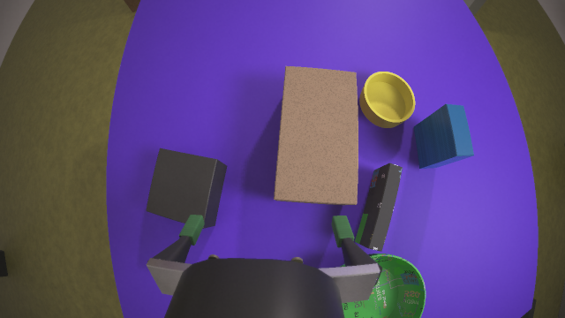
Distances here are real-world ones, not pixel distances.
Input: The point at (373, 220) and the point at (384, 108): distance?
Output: around 134 mm
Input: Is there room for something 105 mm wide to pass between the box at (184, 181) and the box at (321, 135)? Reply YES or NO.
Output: NO
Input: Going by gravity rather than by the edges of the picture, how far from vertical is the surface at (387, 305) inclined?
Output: around 90°
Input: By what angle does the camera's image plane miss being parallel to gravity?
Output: around 78°
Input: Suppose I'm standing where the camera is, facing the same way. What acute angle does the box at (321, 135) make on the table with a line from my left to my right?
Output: around 85°
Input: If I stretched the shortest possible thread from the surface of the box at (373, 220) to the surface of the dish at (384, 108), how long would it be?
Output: around 51 mm
